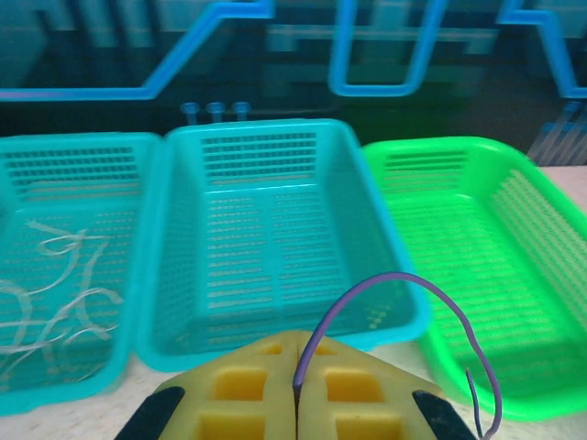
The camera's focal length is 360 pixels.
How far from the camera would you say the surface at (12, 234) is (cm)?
Roughly 48.6 cm.
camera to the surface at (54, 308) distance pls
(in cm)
The surface at (54, 308) sits about 41.8 cm away.
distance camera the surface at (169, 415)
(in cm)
It's about 5.6 cm away.
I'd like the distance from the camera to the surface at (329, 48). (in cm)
Its depth is about 47.4 cm.
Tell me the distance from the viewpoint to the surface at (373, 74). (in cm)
The surface at (373, 74) sits about 50.6 cm away.
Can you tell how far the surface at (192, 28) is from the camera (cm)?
The surface at (192, 28) sits about 43.9 cm away.
